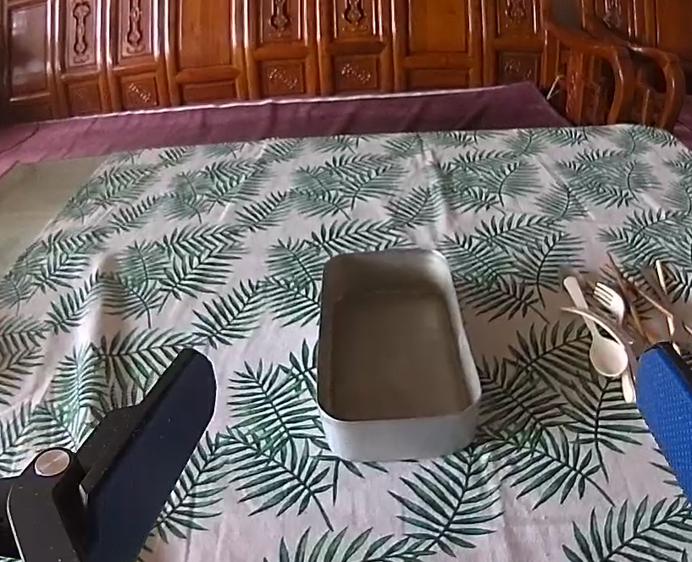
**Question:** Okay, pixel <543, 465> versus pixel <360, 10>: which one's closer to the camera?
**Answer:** Pixel <543, 465>, it seems.

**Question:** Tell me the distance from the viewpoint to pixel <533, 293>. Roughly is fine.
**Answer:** Estimated at 2 feet.

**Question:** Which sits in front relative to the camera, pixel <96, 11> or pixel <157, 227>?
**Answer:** I'd say pixel <157, 227>.

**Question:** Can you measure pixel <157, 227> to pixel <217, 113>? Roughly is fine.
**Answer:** They're about 3 feet apart.

